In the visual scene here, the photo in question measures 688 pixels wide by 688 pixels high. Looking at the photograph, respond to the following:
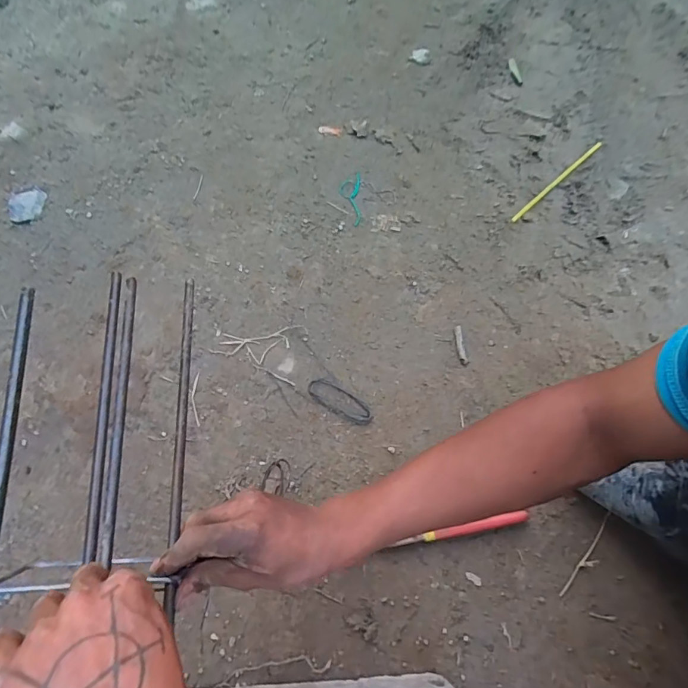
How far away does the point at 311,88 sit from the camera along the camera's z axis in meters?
0.811

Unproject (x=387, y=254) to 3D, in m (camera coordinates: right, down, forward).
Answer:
(0.062, -0.129, 0.655)

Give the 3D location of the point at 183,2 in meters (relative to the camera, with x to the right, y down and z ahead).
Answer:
(-0.326, -0.691, 0.914)

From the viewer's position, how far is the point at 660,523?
451 millimetres

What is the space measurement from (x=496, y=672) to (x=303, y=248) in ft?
1.840

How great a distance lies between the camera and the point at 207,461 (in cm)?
53.9

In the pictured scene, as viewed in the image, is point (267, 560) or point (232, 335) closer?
point (267, 560)

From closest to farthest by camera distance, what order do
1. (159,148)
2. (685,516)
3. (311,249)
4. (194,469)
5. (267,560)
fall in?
(267,560) → (685,516) → (194,469) → (311,249) → (159,148)

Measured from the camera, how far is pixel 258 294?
2.031 ft

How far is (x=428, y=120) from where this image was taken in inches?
30.27

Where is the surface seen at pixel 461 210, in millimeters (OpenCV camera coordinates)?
(180, -204, 697)

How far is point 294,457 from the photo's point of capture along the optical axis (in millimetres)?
549

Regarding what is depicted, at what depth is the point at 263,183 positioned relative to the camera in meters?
0.711

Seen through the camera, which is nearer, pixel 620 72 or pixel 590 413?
pixel 590 413

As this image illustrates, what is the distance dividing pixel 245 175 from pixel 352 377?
1.232 feet

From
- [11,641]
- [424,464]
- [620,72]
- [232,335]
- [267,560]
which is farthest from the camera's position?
[620,72]

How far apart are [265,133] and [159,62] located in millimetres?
269

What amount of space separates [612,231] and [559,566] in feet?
1.613

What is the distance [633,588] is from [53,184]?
93.3 cm

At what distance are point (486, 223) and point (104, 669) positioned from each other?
0.672 m

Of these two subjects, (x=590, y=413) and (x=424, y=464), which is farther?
(x=424, y=464)

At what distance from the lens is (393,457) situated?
1.810 feet

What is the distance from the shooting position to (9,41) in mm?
829
